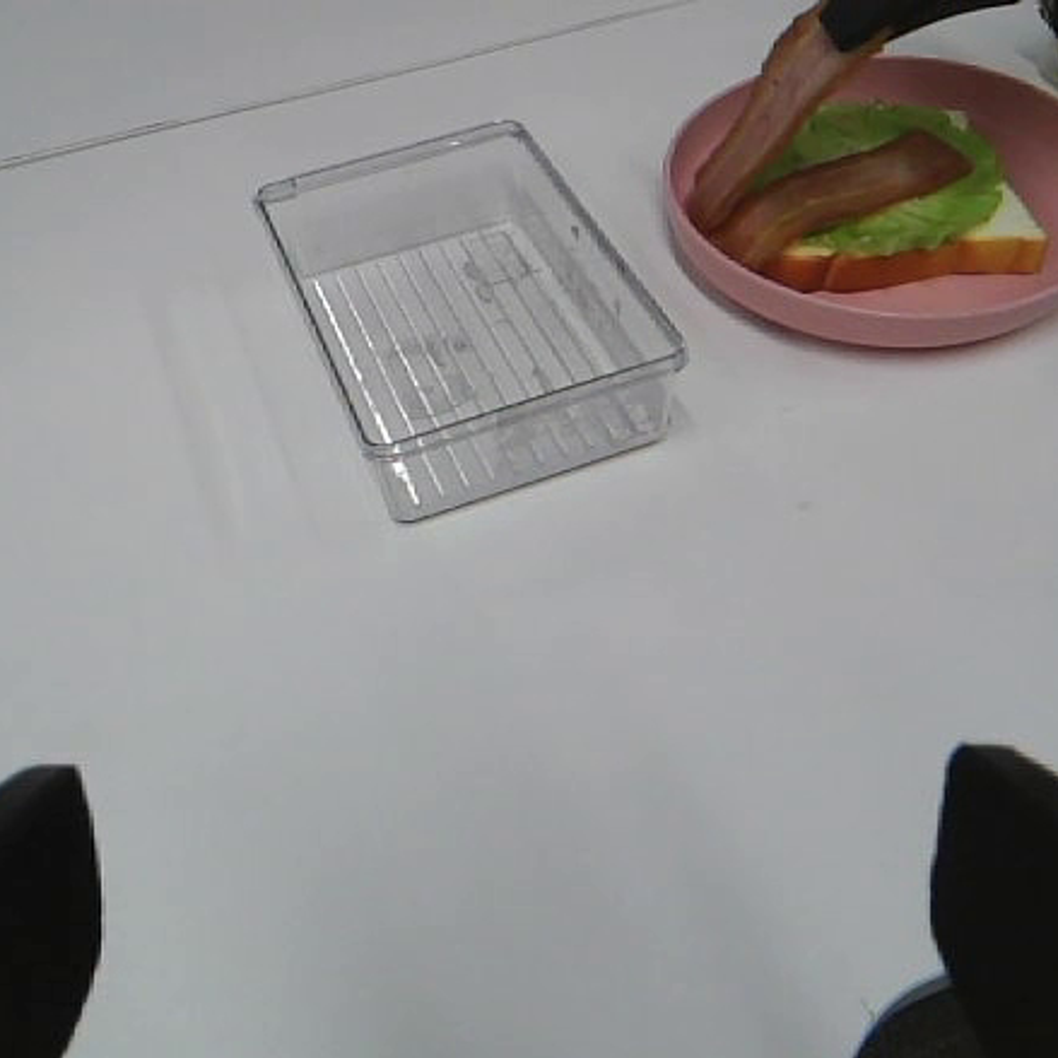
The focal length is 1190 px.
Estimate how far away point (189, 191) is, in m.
0.64
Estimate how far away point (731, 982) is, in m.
0.35
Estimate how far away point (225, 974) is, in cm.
36.3
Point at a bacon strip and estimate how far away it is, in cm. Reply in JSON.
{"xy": [827, 194], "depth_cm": 54.8}
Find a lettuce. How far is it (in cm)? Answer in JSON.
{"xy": [924, 222], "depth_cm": 54.3}
